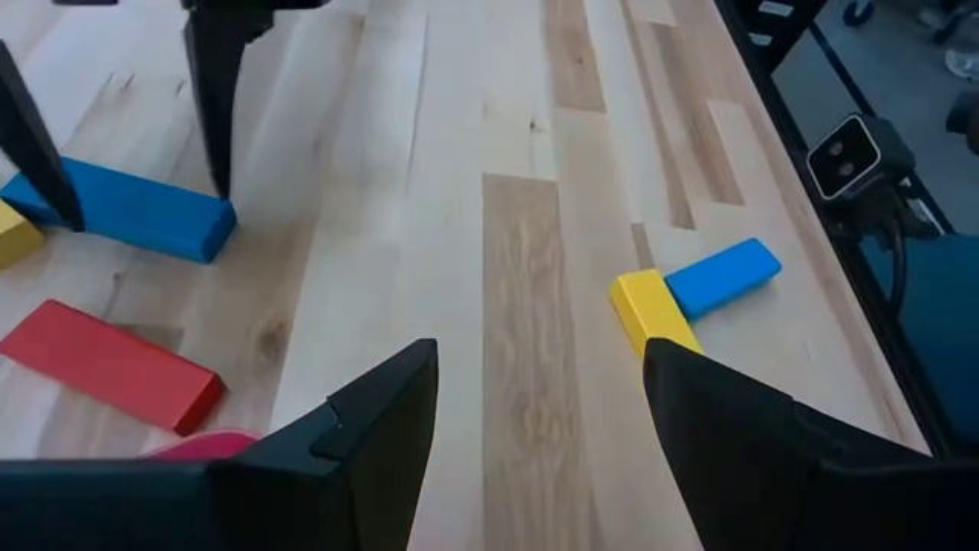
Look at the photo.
Should a person facing the camera turn left to look at the blue block @ (721, 279)? Return JSON. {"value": "yes"}
For the shortest reach from an image edge to the yellow block @ (655, 306), should the arm enter from the left or right edge? Return JSON. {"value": "right"}
To reach the blue block @ (721, 279) from the image centre, should the gripper move towards or away from the image's left edge? Return JSON. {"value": "away from"}
